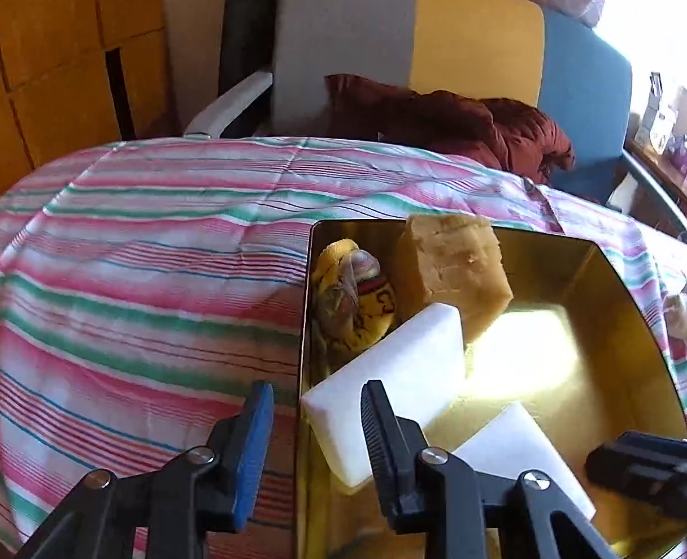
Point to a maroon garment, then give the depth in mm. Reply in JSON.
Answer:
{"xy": [465, 117], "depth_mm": 576}

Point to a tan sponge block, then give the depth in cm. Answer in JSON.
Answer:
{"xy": [454, 265], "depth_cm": 20.0}

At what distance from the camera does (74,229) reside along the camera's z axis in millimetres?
309

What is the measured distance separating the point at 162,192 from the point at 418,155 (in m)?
0.339

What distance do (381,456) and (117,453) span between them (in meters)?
0.182

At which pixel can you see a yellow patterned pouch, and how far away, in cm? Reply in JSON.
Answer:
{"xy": [358, 293], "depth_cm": 20.8}

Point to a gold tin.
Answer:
(624,299)

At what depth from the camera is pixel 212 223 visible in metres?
0.320

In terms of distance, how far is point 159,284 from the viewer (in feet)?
0.863

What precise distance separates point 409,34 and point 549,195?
61.5 centimetres

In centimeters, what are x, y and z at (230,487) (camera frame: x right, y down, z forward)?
(-2.5, 4.7, 6.5)

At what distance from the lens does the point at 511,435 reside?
0.549 ft

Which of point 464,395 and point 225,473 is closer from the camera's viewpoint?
point 225,473

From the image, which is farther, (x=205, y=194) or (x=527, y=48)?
(x=527, y=48)

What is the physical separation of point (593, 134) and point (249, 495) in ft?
3.848

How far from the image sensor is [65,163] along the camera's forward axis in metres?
0.429

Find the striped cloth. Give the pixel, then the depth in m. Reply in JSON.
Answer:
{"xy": [98, 299], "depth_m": 0.246}

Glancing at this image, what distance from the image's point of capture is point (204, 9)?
34.71 inches

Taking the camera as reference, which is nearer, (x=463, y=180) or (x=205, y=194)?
(x=205, y=194)

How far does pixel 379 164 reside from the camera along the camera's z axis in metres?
0.415

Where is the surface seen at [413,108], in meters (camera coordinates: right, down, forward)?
(0.159, -0.372, 0.685)

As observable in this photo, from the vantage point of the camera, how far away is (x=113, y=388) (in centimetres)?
19.4
